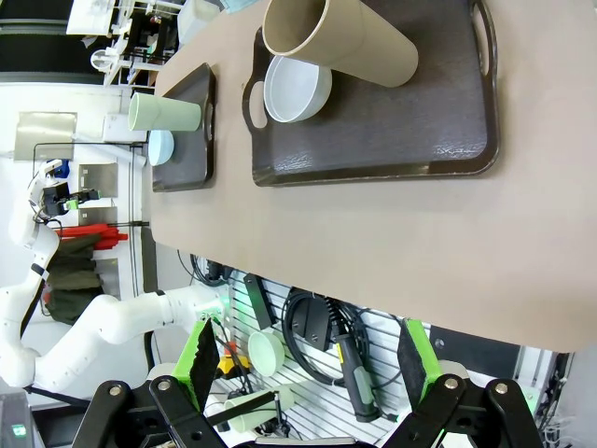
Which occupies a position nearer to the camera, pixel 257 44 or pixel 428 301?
pixel 428 301

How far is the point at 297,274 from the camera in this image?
52.4 cm

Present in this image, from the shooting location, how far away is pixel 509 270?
286mm

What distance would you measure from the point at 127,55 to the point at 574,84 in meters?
3.288

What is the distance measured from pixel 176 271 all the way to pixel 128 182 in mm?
1412

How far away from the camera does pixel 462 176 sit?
1.043 ft

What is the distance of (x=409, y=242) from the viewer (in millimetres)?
373

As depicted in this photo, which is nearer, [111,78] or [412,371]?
[412,371]

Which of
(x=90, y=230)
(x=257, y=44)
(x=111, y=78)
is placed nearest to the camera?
(x=257, y=44)

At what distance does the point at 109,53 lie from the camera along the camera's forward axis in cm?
241.5

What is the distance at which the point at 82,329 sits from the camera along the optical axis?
2.373 ft

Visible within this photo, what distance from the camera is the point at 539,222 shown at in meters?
0.260

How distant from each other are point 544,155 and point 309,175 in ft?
0.993

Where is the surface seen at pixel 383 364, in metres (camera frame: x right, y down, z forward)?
(0.148, 0.244, 0.579)

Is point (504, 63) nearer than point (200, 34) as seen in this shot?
Yes

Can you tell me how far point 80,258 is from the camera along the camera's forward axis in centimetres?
322.3

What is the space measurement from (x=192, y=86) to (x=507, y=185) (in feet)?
2.409

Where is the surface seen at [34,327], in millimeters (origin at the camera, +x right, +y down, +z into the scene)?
(-3100, 1098, 2909)

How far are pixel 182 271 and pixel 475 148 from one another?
10.350 feet

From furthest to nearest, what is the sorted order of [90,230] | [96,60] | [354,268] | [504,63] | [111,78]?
1. [90,230]
2. [111,78]
3. [96,60]
4. [354,268]
5. [504,63]

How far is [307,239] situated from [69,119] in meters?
4.055

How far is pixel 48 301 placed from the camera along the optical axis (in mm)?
2921

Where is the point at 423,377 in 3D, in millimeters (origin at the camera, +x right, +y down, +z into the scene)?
(40, 49, 101)
